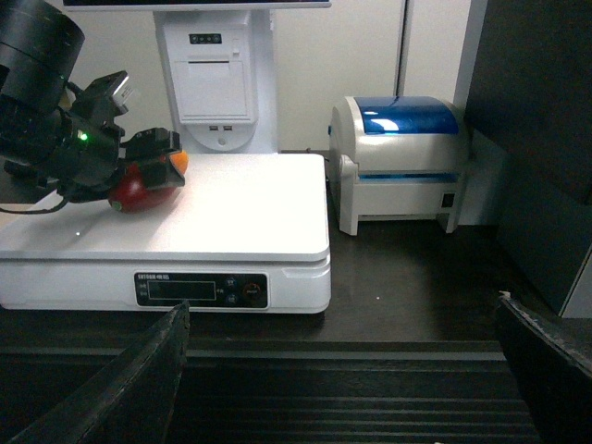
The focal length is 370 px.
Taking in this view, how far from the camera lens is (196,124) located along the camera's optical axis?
61.6 cm

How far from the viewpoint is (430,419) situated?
0.415 meters

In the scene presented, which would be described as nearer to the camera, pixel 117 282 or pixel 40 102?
pixel 40 102

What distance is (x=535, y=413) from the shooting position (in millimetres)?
84

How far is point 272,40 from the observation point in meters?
0.605

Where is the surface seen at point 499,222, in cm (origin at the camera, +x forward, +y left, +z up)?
(52.0, -27.1, 1.1)

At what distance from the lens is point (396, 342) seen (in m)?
0.371

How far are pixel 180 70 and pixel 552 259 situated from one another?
553 millimetres

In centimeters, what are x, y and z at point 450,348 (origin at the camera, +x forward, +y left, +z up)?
(37.2, -14.5, -11.7)

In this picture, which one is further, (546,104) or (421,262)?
(421,262)

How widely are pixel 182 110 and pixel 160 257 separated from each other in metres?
0.331

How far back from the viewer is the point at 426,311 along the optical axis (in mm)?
407

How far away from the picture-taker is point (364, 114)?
0.500 m

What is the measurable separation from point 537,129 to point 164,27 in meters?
0.503

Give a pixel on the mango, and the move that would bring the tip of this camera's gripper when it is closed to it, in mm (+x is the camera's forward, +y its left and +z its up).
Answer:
(139, 190), offset (275, 174, 63)

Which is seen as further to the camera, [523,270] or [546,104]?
[523,270]

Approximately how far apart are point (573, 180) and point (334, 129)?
0.368 metres

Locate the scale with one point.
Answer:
(240,213)

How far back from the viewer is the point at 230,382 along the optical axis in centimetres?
39.2
